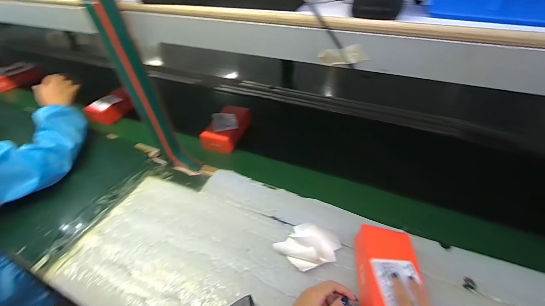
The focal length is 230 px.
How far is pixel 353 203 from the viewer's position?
0.888 meters

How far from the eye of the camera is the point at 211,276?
47.1 centimetres

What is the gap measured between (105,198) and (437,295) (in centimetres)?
80.9

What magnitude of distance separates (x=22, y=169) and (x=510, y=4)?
95.9 cm

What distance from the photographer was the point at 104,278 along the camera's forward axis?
0.477 m

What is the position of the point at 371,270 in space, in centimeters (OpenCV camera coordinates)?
(17.1, 20.2, 40.2)

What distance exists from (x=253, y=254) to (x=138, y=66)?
18.65 inches

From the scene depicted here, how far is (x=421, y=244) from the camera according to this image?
52.5 cm

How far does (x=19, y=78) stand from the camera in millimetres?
1119

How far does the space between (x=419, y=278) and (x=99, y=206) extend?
72.4cm

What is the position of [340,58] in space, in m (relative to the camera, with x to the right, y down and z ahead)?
(0.098, -0.137, 0.336)

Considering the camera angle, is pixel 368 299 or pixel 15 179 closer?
pixel 368 299

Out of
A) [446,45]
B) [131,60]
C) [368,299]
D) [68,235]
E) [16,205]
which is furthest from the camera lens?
[16,205]

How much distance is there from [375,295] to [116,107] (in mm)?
988

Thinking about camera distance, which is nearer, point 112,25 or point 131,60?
point 112,25

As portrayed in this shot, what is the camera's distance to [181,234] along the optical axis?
21.23 inches

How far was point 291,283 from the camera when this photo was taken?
0.461m

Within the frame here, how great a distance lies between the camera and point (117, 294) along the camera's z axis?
1.492 ft

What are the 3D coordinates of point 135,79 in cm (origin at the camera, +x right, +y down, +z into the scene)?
(-29.6, -15.8, 50.3)

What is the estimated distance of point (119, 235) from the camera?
537 millimetres

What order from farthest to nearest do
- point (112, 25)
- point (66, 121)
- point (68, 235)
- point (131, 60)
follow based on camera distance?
point (66, 121) → point (68, 235) → point (131, 60) → point (112, 25)

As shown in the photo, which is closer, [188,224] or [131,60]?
[131,60]

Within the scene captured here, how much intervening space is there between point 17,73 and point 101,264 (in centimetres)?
121.0
